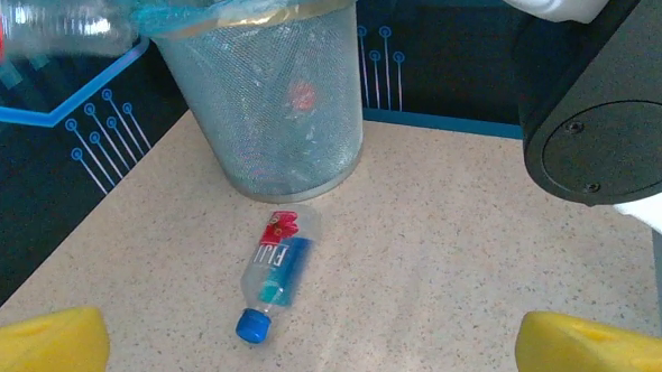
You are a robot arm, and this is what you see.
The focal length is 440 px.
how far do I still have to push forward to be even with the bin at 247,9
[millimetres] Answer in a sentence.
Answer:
Only counting the approach direction, the bin at 247,9 is forward of the fingertip plane by 341 millimetres.
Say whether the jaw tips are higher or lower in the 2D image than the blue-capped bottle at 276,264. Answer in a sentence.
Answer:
The jaw tips are lower in the 2D image.
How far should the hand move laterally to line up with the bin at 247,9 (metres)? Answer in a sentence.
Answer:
Taken left-right from the claw, the bin at 247,9 is located 0.057 metres left.
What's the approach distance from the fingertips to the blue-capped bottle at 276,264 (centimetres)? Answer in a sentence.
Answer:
The remaining forward travel before the fingers are even with the blue-capped bottle at 276,264 is 29.6 centimetres.
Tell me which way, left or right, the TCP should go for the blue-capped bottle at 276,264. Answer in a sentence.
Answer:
With respect to the fingers, the blue-capped bottle at 276,264 is located on the left.
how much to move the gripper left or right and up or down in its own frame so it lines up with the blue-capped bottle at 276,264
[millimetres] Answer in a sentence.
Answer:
To line the gripper up with the blue-capped bottle at 276,264 in its own frame, it should move 34 millimetres left and 220 millimetres down.
